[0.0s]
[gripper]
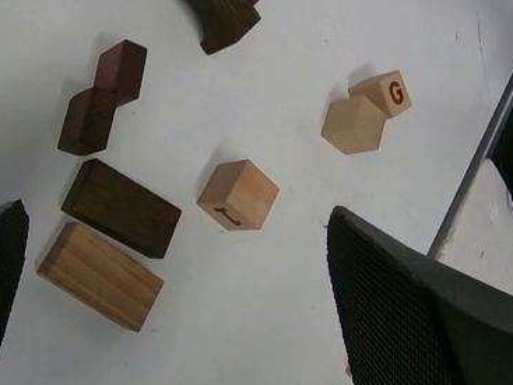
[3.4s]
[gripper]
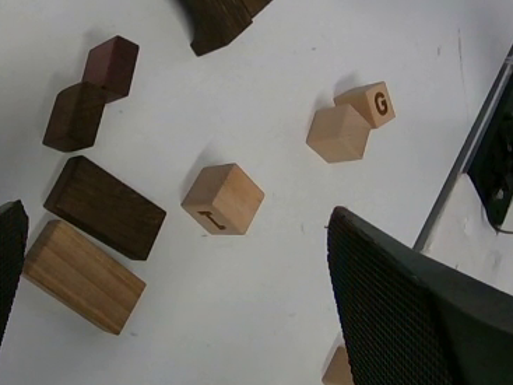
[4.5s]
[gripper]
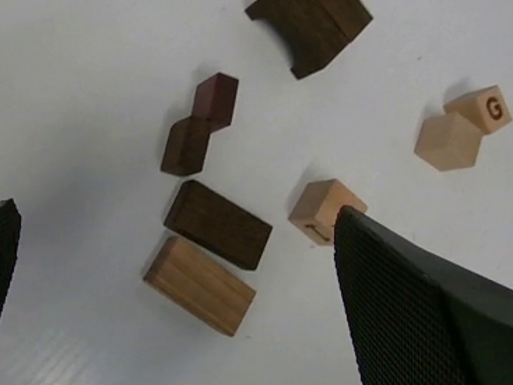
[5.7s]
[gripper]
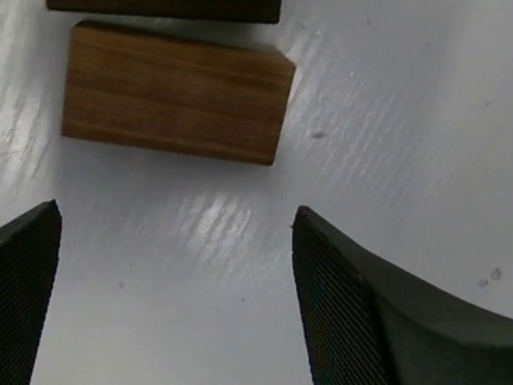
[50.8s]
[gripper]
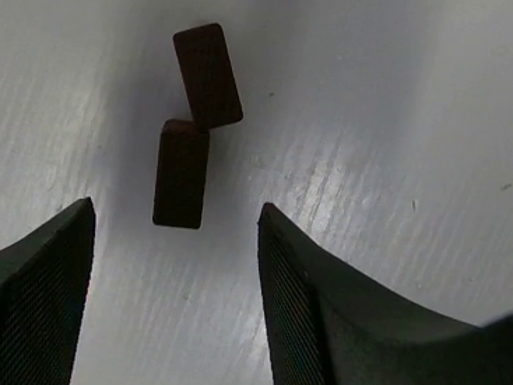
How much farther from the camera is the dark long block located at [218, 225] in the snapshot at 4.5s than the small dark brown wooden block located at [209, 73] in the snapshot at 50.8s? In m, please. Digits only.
0.154

